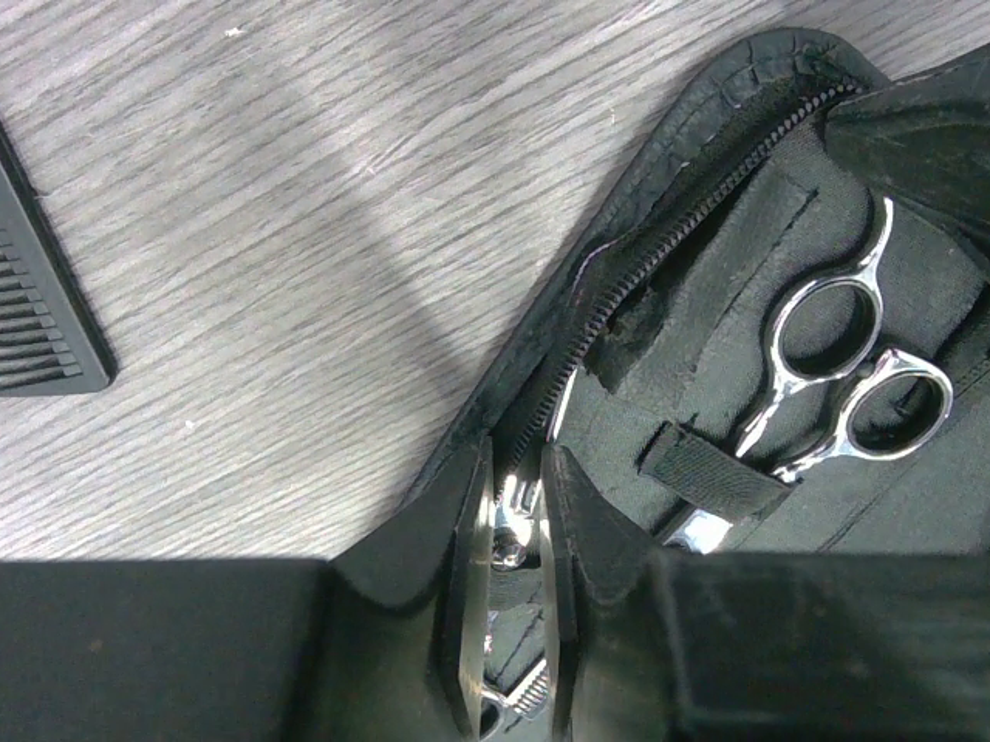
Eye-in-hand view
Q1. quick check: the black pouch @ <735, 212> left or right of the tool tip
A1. right

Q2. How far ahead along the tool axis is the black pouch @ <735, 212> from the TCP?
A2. 2 cm

